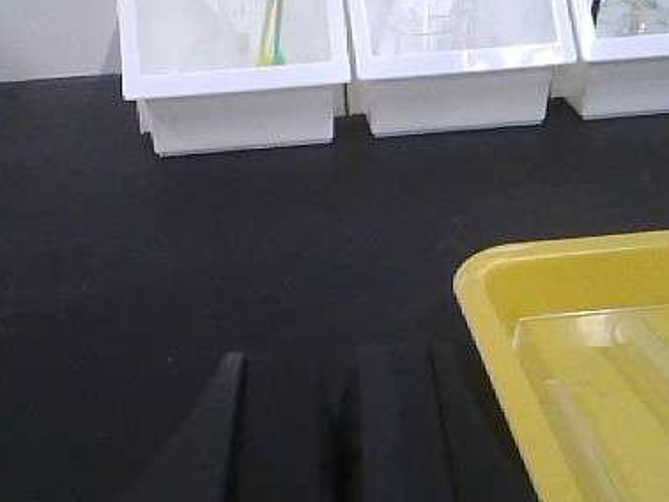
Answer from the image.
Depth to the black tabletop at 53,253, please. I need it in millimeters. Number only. 510
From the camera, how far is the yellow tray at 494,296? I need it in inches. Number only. 16.4
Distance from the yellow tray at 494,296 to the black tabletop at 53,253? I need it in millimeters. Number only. 257
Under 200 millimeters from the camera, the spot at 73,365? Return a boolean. False
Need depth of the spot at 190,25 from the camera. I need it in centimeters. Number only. 73.9
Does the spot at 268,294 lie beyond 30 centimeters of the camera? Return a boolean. True
